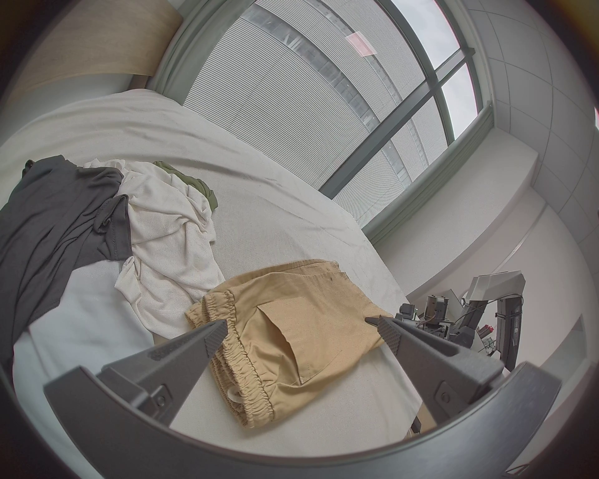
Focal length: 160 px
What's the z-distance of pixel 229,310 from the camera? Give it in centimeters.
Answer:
16.5 centimeters
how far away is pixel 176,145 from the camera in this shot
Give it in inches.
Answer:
14.2 inches
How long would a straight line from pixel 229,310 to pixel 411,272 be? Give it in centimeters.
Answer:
209.0 centimeters
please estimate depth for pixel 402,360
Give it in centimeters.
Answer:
6.0 centimeters
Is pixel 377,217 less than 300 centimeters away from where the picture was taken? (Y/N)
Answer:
Y
